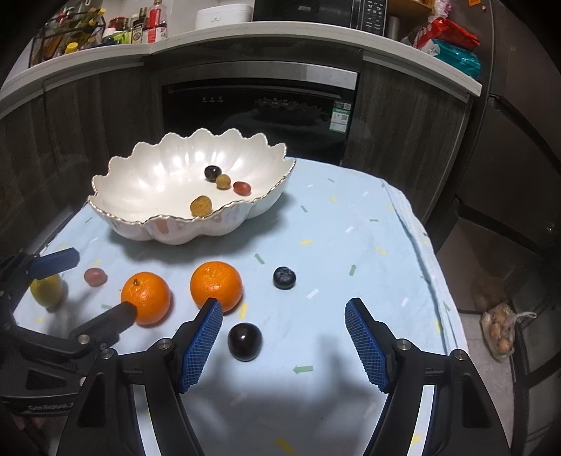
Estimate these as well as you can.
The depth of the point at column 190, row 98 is 49.5cm.
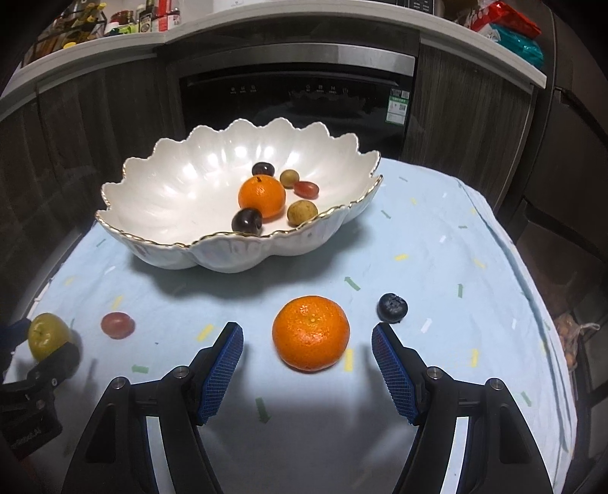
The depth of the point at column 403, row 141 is 45.8cm.
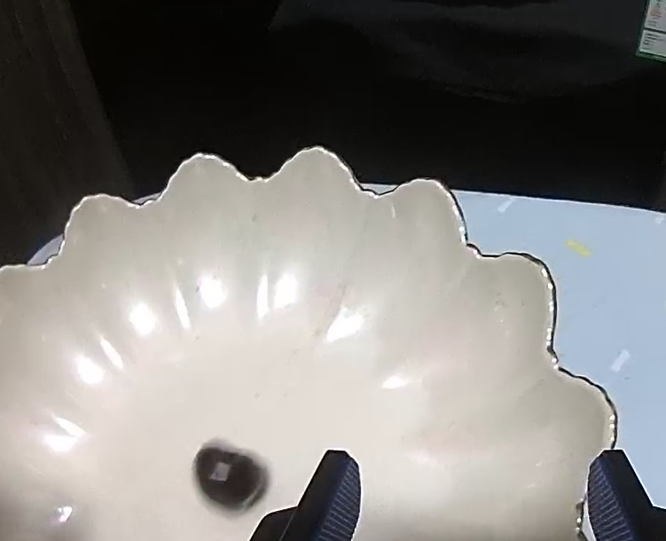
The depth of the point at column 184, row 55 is 49.6cm.
